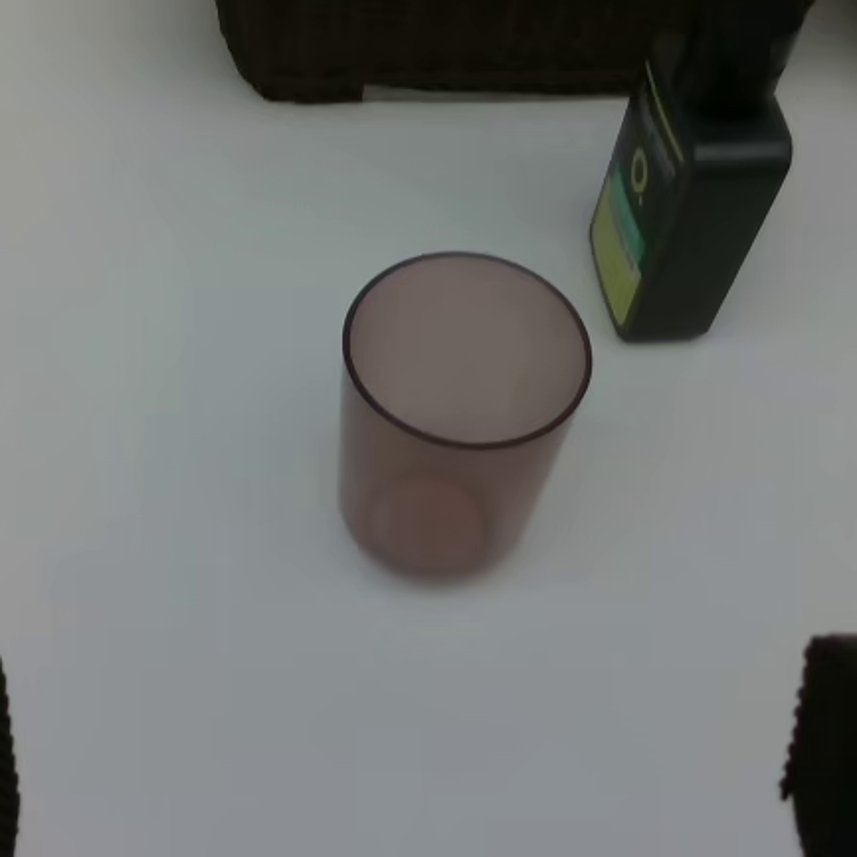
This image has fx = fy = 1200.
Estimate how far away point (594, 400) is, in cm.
45.8
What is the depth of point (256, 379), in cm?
45.4
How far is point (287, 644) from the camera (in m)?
0.386
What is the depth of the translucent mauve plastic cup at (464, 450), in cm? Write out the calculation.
True size: about 10.2 cm
Endpoints: (463, 573), (468, 255)
Size in the image = sqrt((468 - 463)^2 + (573 - 255)^2) = 318 px
Distance from the camera = focal length * true size / size in the image = 1200 * 10.2 / 318 = 38.5 cm
